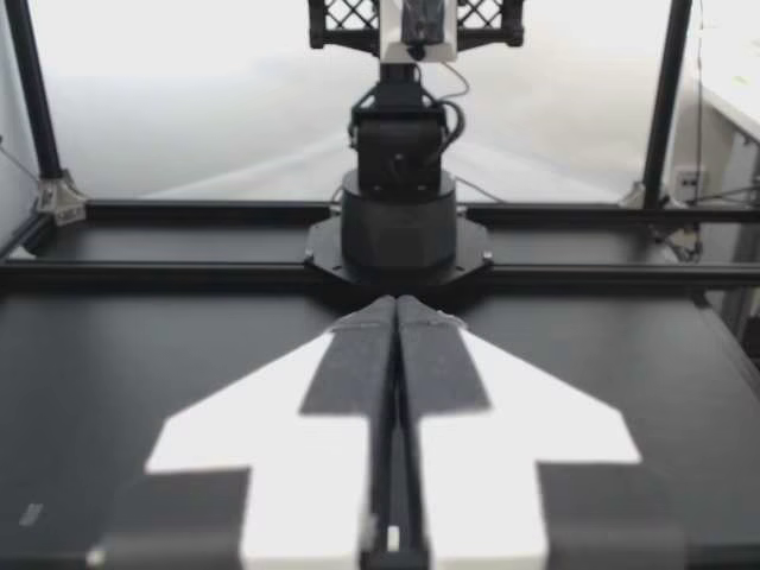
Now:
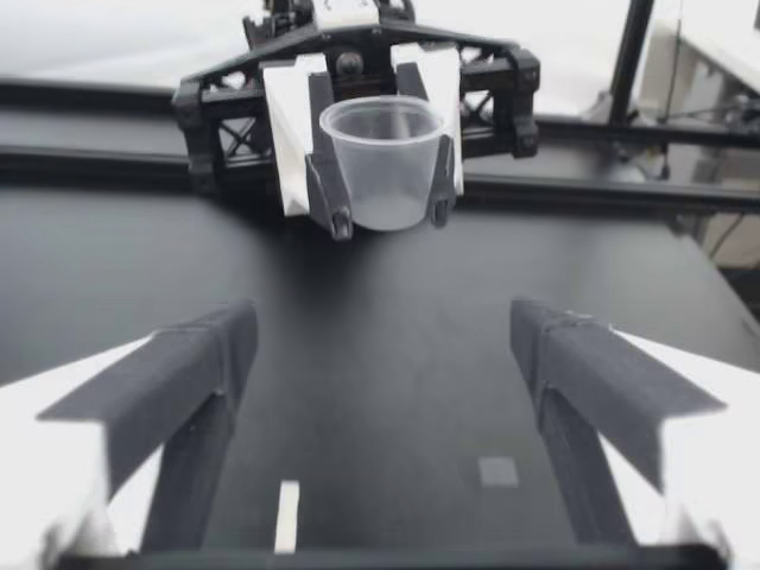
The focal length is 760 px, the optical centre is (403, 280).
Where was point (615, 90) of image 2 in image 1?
[647, 179]
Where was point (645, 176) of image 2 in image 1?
[677, 255]
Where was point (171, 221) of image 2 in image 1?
[283, 318]
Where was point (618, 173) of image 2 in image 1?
[653, 254]
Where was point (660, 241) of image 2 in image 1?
[686, 318]
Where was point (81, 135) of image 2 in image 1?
[204, 247]
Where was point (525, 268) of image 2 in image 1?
[569, 346]
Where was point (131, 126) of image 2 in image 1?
[242, 236]
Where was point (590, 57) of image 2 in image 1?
[625, 151]
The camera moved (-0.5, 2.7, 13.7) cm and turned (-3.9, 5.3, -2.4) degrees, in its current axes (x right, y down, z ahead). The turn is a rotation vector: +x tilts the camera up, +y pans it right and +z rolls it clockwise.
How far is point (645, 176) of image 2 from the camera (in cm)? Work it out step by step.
Same point in image 1: (677, 255)
Lens distortion: small
Without the rotation = (677, 255) rotated by (3.9, -5.3, 2.4) degrees = (603, 214)
Disparity in x = 603 - 645 = -42 px
Pixels from centre = 603 - 403 = 200 px
Depth = (focal length * move right - pixels from centre * move ahead) / disparity = (760 * (-0.5) - 200 * 13.7) / (-42) = (-380 - 2740) / (-42) = -3120 / (-42) = 74.3 cm
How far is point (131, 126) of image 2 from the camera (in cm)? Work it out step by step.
Same point in image 1: (242, 236)
Lens distortion: small
Without the rotation = (242, 236) rotated by (3.9, -5.3, 2.4) degrees = (169, 174)
Disparity in y = 174 - 126 = 48 px
Pixels from centre = 174 - 280 = -106 px
Depth = (focal length * move down - pixels from centre * move ahead) / disparity = (760 * 2.7 - (-106) * 13.7) / 48 = (2052 - (-1452.2)) / 48 = 3504.2 / 48 = 73.0 cm
